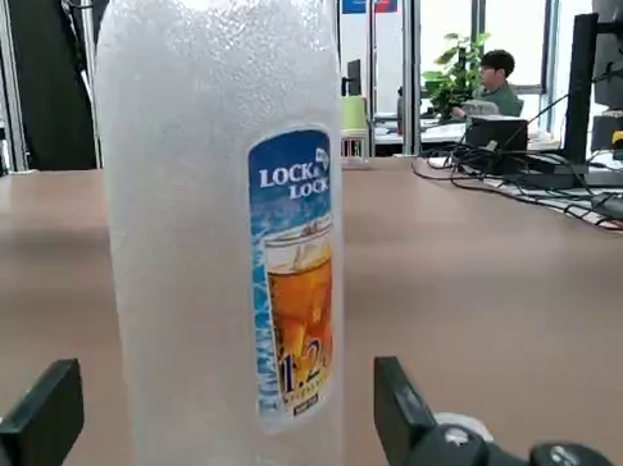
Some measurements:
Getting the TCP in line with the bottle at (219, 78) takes 3 millimetres to the left and 88 millimetres up.
